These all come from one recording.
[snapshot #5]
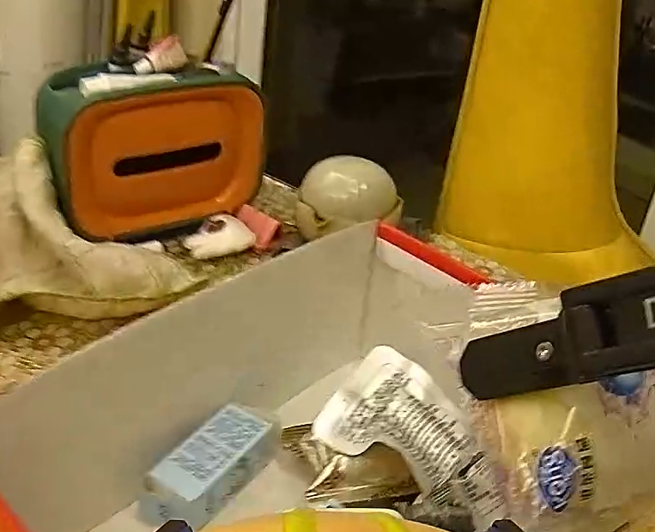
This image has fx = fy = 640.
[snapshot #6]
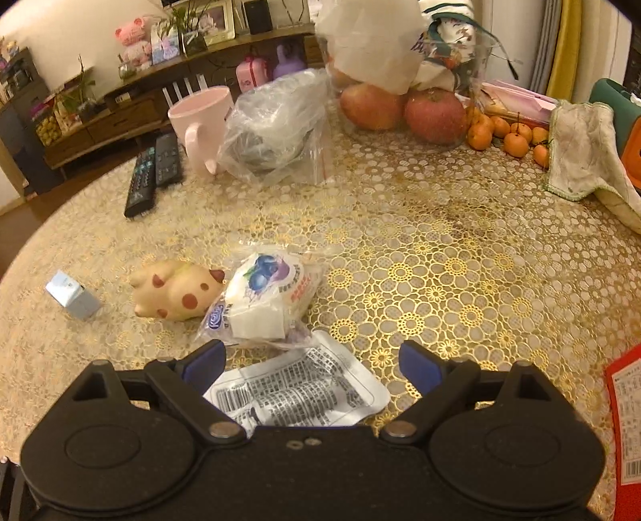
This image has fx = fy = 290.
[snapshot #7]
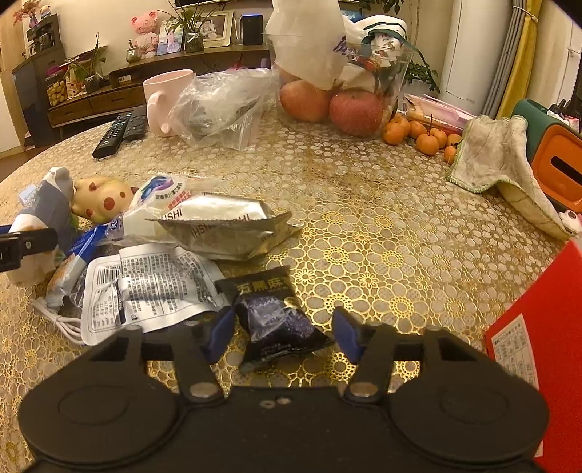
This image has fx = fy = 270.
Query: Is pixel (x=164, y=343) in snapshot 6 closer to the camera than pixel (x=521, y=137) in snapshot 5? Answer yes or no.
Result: Yes
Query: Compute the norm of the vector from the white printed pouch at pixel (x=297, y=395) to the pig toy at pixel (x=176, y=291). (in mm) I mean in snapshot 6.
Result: 113
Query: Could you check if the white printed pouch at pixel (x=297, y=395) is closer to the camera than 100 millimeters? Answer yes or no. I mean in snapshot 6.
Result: No
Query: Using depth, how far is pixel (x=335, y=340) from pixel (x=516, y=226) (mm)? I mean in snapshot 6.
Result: 211
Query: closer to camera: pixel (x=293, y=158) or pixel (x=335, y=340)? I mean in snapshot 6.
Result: pixel (x=335, y=340)
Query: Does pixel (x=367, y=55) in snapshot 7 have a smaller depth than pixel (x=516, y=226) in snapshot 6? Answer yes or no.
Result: No
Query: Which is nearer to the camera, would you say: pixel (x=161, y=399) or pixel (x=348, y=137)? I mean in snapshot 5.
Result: pixel (x=161, y=399)
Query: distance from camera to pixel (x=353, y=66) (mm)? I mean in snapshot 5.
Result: 2349
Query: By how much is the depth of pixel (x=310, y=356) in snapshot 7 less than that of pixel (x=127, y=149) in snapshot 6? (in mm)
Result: 1388
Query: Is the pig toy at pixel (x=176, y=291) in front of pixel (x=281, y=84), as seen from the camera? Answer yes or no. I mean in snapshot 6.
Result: Yes
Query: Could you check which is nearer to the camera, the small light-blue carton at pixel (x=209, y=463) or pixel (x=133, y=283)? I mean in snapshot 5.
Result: small light-blue carton at pixel (x=209, y=463)
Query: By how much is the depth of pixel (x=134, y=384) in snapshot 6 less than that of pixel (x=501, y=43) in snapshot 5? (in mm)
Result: 503
